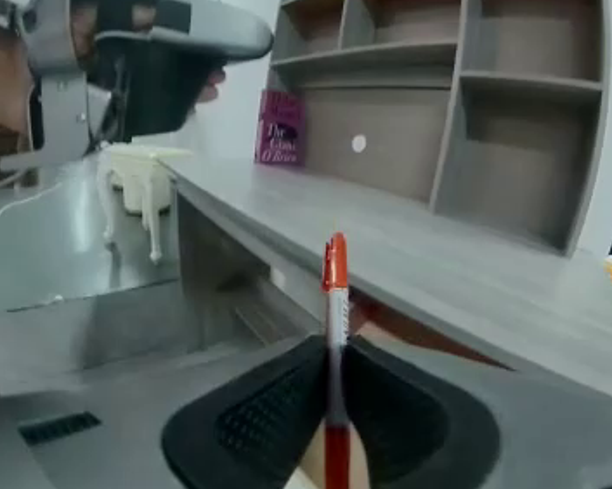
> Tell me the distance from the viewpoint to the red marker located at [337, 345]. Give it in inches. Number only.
4.4
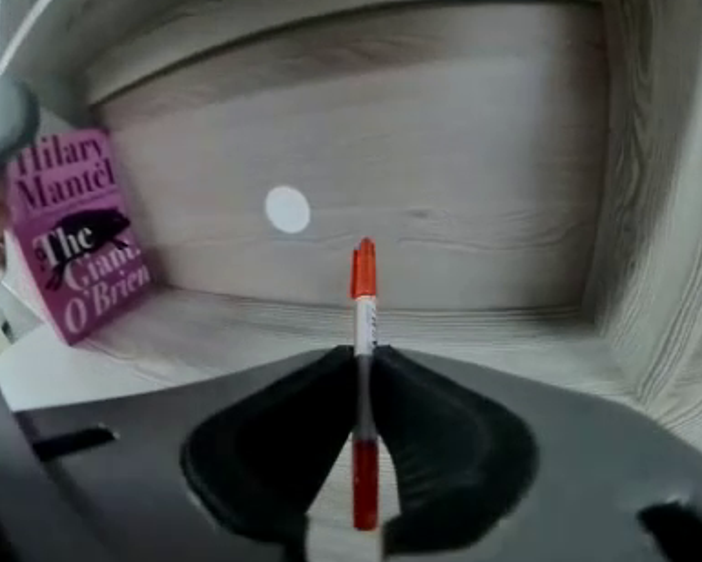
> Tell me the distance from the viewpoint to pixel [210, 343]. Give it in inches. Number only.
11.0
